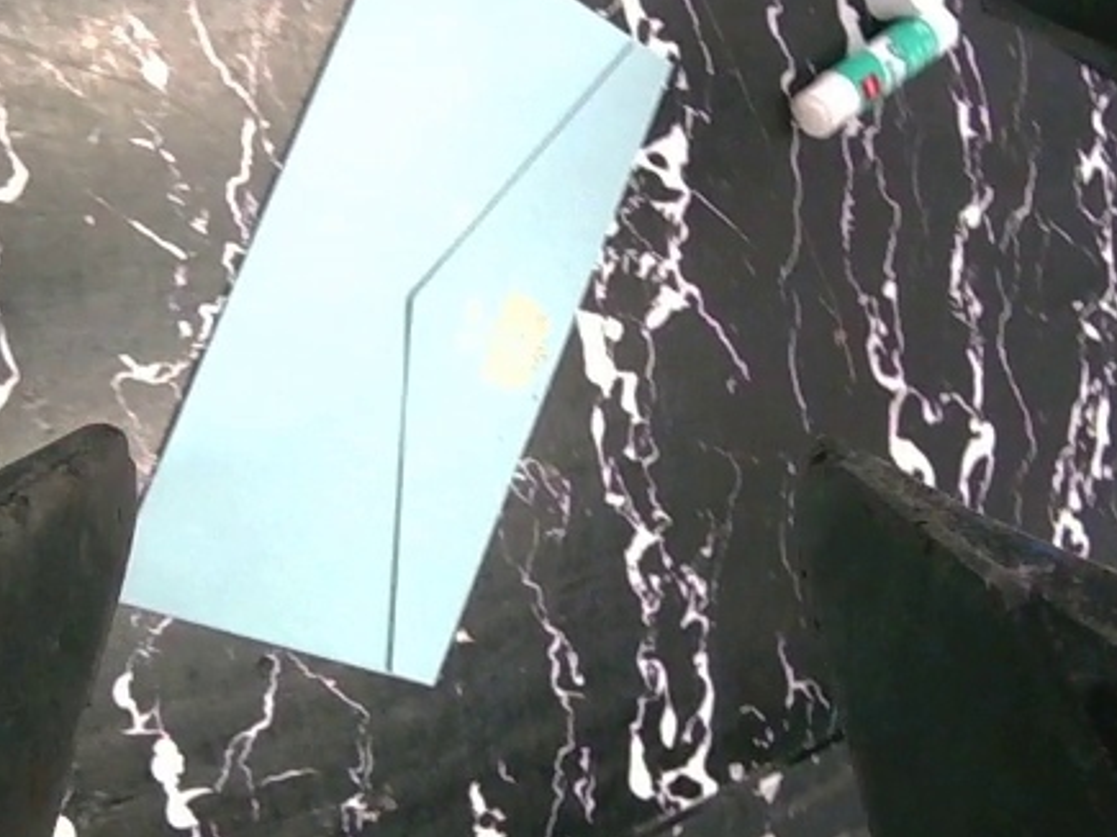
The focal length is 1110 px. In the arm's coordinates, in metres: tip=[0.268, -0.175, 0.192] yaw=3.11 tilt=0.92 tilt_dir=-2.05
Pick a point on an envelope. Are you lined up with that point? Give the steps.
Envelope: pixel (322, 314)
Going straight down, the gripper lands at: (145, 344)
Offset right in the image ~ 0.051 m
Offset up in the image ~ 0.008 m
Image right, in the arm's axes = (cos(yaw), sin(yaw)) = (cos(3.11), sin(3.11)) = (-1.000, 0.032)
Image up, in the arm's axes = (-sin(yaw), cos(yaw)) = (-0.032, -1.000)
Move = offset right * image right + offset up * image up = 0.051 * (-1.000, 0.032) + 0.008 * (-0.032, -1.000) = (-0.051, -0.006) m
Goal = tip + move = (0.268, -0.175) + (-0.051, -0.006) = (0.217, -0.181) m
Distance to move = sqrt((-0.051)**2 + (-0.006)**2) = 0.051 m
Lined up (within 0.02 m)? 0.051 >= 0.02, so no
